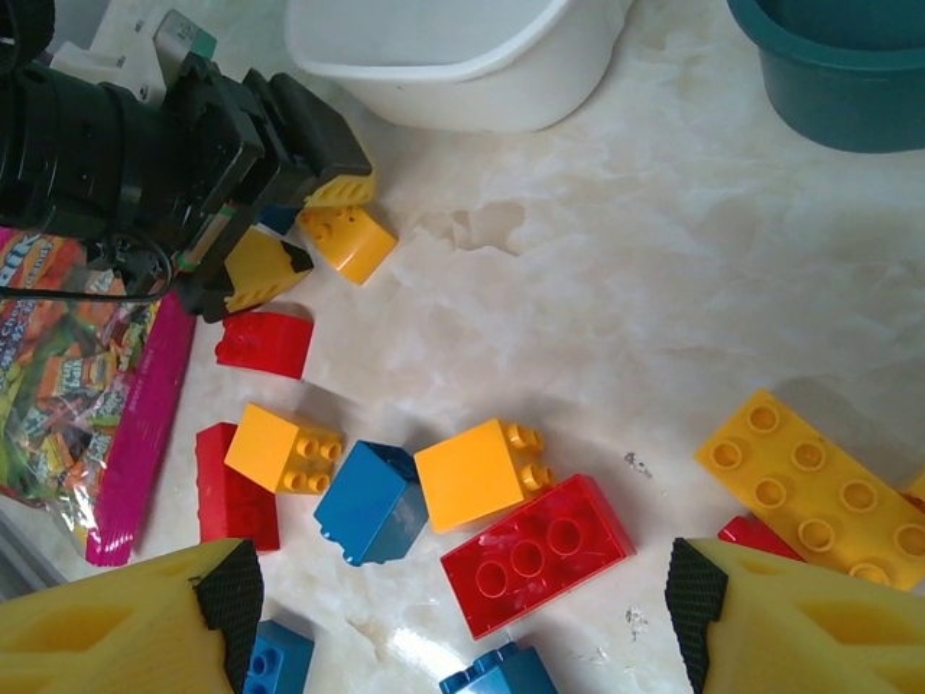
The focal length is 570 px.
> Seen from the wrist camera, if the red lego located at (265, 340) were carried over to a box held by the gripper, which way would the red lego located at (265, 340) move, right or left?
Right
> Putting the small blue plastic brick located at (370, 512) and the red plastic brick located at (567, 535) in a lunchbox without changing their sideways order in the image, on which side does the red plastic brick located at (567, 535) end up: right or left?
Right
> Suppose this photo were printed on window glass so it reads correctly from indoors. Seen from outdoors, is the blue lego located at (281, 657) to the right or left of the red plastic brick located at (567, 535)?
Right
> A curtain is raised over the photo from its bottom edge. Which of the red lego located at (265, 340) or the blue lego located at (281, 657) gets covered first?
The blue lego
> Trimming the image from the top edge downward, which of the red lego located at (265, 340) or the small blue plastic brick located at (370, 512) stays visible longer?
The small blue plastic brick
